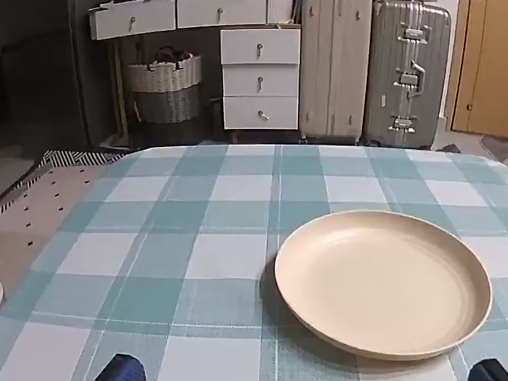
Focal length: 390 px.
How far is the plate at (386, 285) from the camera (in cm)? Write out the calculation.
Real span ~ 22.1 cm
Edge pixels: (274, 262), (490, 307)
Apparent span = sqrt((490 - 274)**2 + (307 - 262)**2) = 221 px
Distance from the camera = focal length * real span / apparent span = 390 * 22.1 / 221 = 39.0 cm
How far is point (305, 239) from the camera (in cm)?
42.6
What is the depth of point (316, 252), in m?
0.428
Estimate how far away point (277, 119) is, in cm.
192.3
